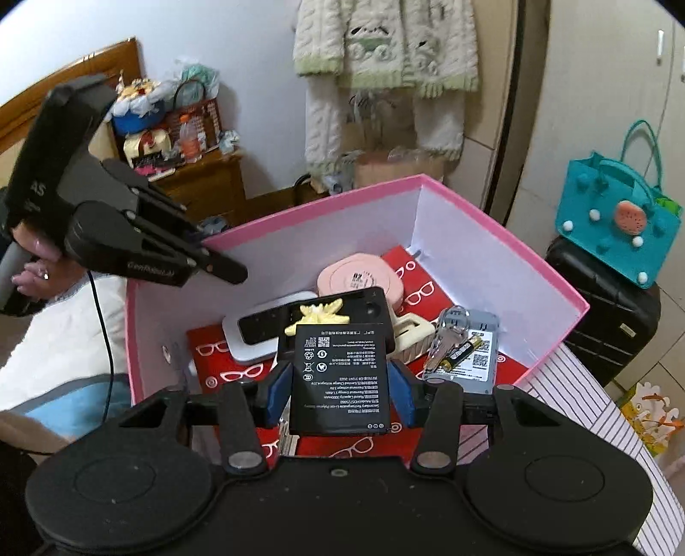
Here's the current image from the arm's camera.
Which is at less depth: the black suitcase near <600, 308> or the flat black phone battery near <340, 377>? The flat black phone battery
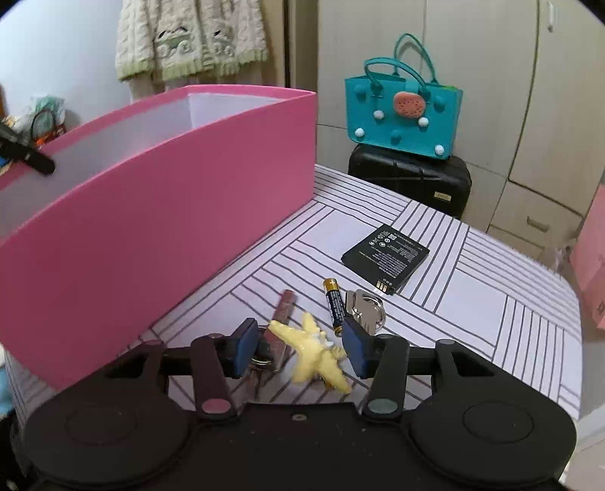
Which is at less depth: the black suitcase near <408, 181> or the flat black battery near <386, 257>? The flat black battery
